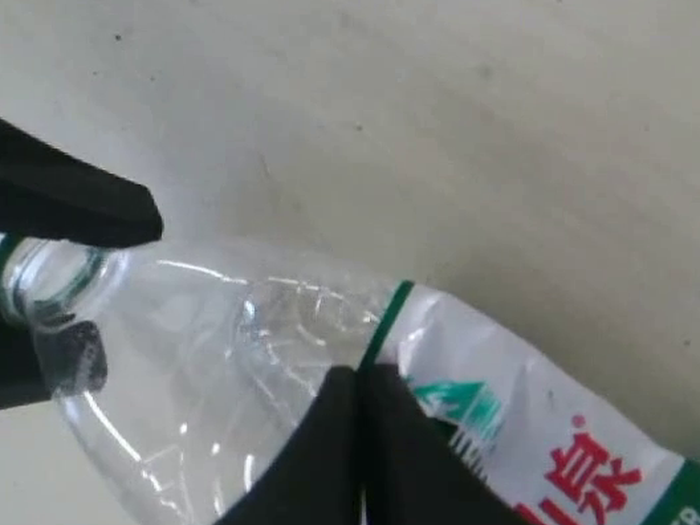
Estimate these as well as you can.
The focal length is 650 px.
[INFO] the surface at 47,439 distance from the surface at 485,505 (cm): 16.2
[INFO] the surface at 411,373 distance from the surface at 345,405 (cm): 2.4
[INFO] the surface at 33,436 distance from the surface at 310,497 (cm): 15.5
[INFO] depth reading for the surface at 485,505 (cm): 7.5
[INFO] depth at the surface at 411,373 (cm): 12.1
[INFO] the surface at 310,497 distance from viewpoint (cm): 7.7
[INFO] lens-to-surface at 47,439 distance (cm): 19.8
